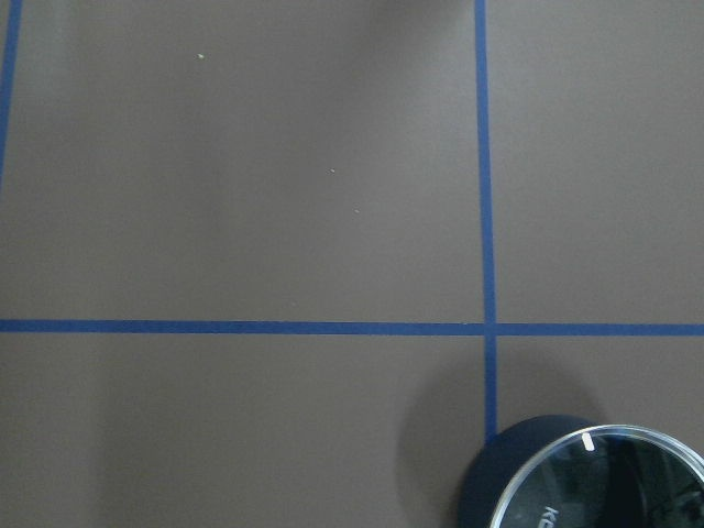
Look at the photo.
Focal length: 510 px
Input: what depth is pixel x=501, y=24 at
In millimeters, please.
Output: Pixel x=501, y=24 sits about 439 mm away.
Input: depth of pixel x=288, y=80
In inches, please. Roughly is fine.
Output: 16 in, roughly.
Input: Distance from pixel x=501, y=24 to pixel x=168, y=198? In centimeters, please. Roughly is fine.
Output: approx 32 cm
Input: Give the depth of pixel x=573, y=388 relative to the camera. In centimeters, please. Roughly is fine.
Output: Approximately 41 cm.
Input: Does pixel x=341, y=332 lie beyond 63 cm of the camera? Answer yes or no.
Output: no
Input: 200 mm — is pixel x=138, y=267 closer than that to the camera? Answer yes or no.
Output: no
